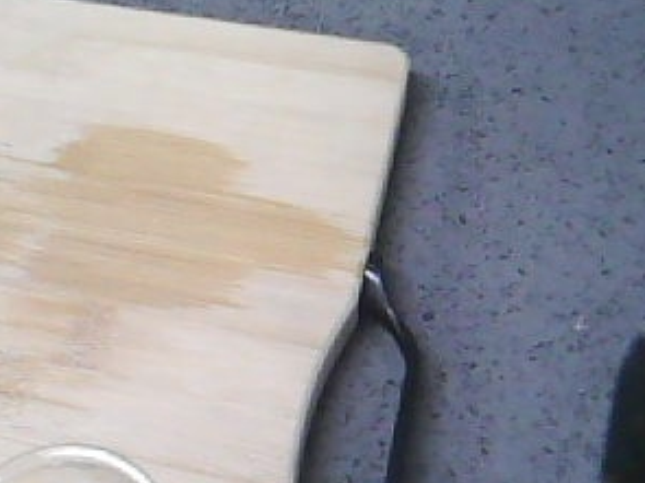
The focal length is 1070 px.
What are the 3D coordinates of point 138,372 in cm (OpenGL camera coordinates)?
(-5.1, -3.6, -29.7)

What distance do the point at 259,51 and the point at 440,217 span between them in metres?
0.083

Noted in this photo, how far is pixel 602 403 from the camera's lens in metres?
0.311

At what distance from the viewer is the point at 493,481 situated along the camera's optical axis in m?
0.299

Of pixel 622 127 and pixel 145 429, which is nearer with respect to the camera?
pixel 145 429

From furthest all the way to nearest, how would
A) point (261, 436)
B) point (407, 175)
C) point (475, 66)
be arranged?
point (475, 66), point (407, 175), point (261, 436)

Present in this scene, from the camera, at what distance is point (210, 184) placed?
331 millimetres

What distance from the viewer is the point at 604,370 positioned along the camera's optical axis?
31.6cm

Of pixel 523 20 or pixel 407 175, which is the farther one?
pixel 523 20

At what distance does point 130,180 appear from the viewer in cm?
33.2

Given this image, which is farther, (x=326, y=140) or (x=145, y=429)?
(x=326, y=140)

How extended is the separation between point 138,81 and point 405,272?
0.109m

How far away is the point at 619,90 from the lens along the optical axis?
37.2 cm

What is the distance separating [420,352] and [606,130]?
10.5 centimetres

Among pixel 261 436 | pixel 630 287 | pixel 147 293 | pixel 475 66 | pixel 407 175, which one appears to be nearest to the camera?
pixel 261 436

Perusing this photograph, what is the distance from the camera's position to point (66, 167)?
1.100 ft

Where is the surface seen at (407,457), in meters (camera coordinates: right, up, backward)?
(0.023, -0.058, -0.303)

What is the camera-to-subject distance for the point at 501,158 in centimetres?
35.7

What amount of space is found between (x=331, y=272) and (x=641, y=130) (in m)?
0.123

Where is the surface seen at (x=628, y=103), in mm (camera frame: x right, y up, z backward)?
(103, 47, -368)

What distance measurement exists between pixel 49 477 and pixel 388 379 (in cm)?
9.8

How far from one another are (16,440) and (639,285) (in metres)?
0.185

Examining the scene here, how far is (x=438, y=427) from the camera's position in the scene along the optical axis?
308 millimetres
